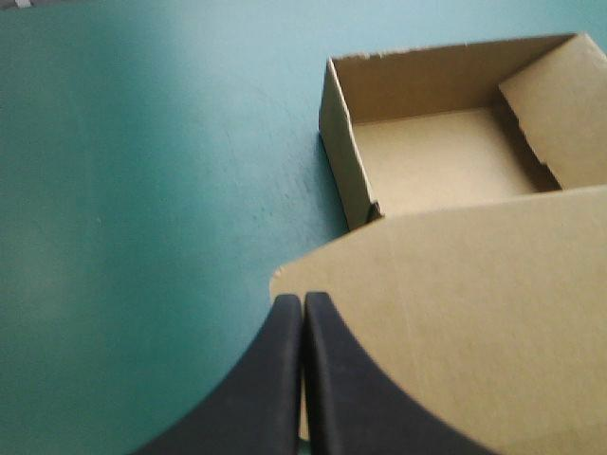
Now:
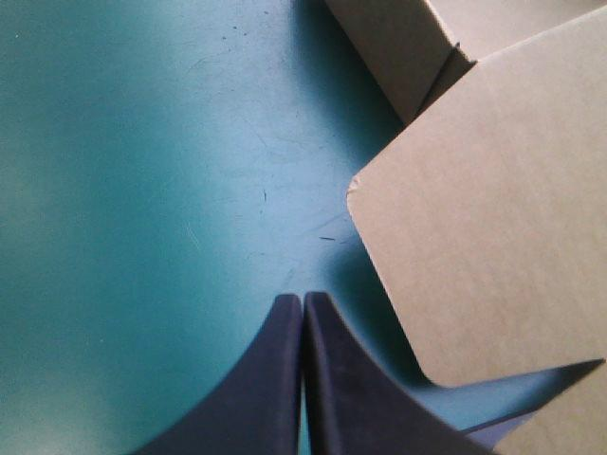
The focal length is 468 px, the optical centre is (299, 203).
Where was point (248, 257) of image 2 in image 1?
hidden
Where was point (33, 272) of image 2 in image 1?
[110, 413]
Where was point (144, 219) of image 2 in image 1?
[194, 367]
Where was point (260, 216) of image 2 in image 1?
hidden
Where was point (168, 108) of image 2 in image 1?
[213, 273]
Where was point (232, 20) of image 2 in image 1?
[263, 199]
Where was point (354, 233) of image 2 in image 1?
hidden
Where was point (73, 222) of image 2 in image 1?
[140, 370]
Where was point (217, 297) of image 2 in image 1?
hidden
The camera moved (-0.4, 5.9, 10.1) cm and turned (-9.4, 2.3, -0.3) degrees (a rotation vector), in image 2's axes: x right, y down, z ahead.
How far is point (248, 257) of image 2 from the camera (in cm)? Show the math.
In image 1: hidden, so can't triangulate
Estimated depth ≈ 29.3 cm
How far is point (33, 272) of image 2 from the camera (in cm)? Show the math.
In image 1: (110, 413)
Lens distortion: small
Corrected for the turn = (110, 413) rotated by (9.4, -2.3, 0.3) degrees = (98, 328)
Disparity in x = 98 - 33 = 65 px
Pixels from centre = 98 - 299 = -201 px
Depth = (focal length * move right - pixels from centre * move ahead) / disparity = (468 * (-0.4) - (-201) * 10.1) / 65 = (-187.2 - (-2030.1)) / 65 = 1842.9 / 65 = 28.4 cm
